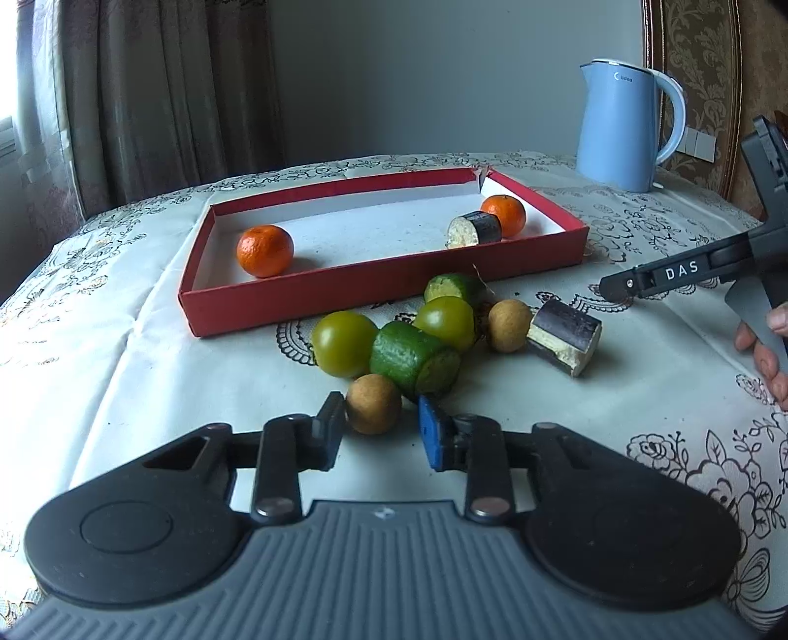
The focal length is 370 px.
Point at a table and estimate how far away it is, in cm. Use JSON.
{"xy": [123, 369], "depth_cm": 19.5}
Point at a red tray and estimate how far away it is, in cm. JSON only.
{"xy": [384, 291], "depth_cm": 23.6}
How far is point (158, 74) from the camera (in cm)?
59.1
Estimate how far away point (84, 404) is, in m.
0.168
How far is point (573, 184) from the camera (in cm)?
49.4
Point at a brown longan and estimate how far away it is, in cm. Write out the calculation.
Position in the image: (373, 404)
Edges: (373, 373), (373, 435)
Span in pixels = 435 − 373 = 62 px
True span ≈ 2.6 cm
Depth = focal length × true span ÷ span in pixels = 370 × 2.6 ÷ 62 = 15.5 cm
